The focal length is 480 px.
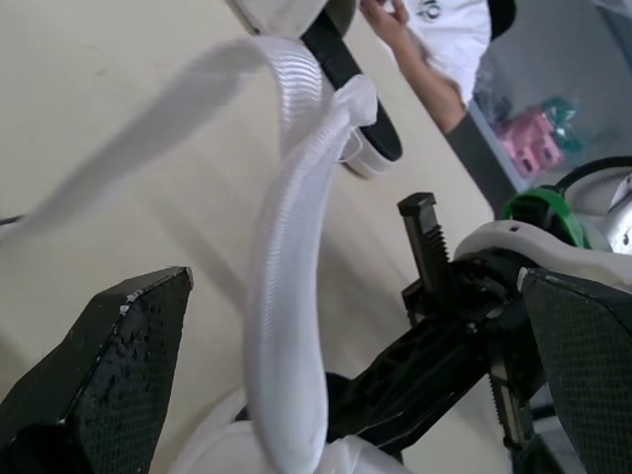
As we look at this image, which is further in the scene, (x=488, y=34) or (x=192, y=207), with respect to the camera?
(x=488, y=34)

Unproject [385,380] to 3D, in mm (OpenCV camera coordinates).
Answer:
(25, 52, 171)

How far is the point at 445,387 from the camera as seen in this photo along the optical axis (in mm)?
172

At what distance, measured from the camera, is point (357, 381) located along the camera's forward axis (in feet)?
0.587

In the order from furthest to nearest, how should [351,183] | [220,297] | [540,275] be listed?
[351,183] > [220,297] > [540,275]

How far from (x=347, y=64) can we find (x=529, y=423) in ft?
0.920

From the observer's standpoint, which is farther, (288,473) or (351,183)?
(351,183)

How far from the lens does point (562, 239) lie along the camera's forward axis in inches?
8.21

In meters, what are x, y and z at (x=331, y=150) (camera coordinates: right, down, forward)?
(0.003, -0.014, 0.080)

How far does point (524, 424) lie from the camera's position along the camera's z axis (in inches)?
7.34

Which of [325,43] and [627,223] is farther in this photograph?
[325,43]

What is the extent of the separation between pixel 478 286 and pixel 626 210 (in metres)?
0.087

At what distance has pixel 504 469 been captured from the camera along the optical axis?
1.022ft

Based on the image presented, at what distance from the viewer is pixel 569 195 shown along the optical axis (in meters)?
0.235

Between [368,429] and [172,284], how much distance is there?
0.096 metres

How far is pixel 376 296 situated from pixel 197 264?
134mm

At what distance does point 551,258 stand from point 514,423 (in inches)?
2.63

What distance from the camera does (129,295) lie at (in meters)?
0.073

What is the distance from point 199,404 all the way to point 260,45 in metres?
0.116

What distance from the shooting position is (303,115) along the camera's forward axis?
3.21 inches

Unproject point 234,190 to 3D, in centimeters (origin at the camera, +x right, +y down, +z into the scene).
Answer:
(-3.8, -2.1, 22.5)

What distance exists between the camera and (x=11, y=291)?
12.7 centimetres

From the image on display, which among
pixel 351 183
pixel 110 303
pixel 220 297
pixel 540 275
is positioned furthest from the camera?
pixel 351 183
